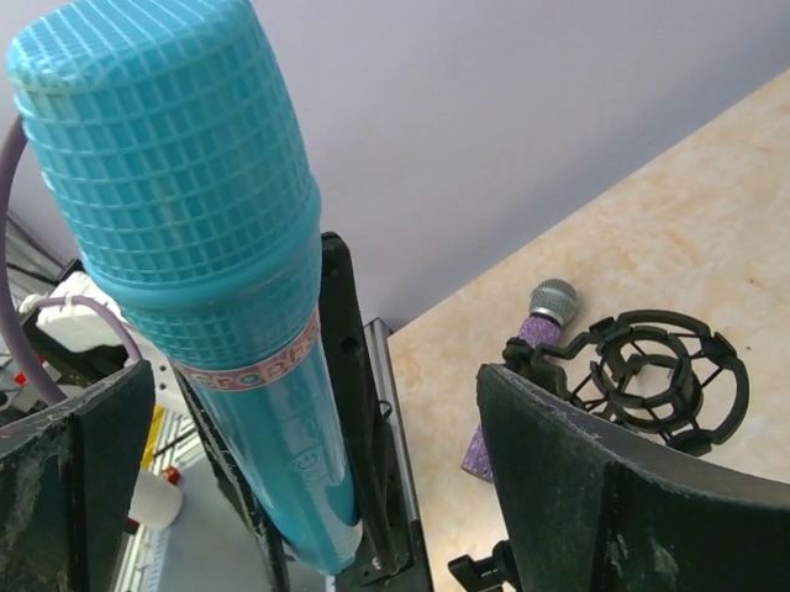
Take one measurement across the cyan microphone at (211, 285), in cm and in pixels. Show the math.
Physical size ≈ 3.8 cm
Edge pixels: (128, 319), (320, 241)
Size in pixels = √((320 − 128)² + (319 − 241)²) = 207 px
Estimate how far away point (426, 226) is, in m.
0.769
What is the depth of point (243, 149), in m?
0.079
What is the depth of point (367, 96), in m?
0.662
